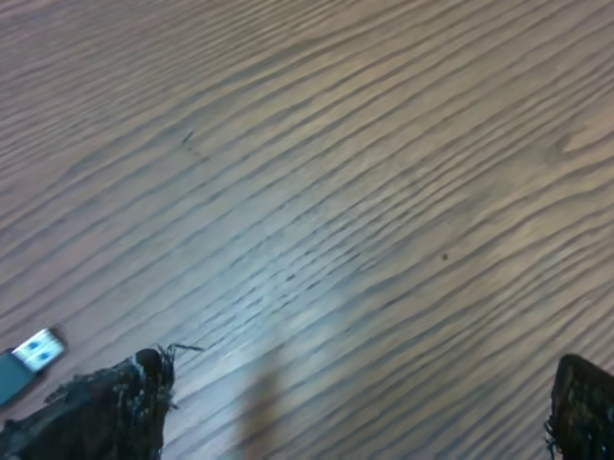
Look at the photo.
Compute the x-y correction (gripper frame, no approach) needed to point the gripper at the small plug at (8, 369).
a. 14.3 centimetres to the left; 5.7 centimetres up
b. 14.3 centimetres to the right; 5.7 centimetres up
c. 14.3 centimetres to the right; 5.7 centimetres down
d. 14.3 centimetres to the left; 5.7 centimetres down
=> d
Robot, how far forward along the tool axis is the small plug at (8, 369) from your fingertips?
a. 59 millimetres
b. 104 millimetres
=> a
